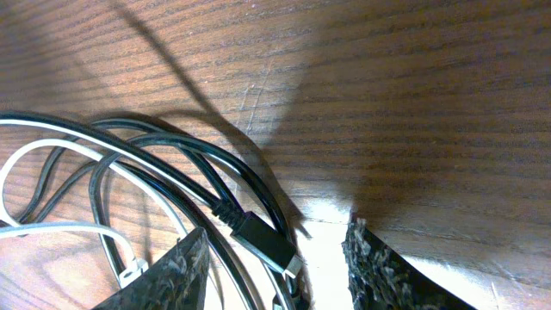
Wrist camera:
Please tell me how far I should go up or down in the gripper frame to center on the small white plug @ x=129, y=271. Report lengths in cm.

5 down

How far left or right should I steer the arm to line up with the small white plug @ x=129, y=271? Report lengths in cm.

8 to the left

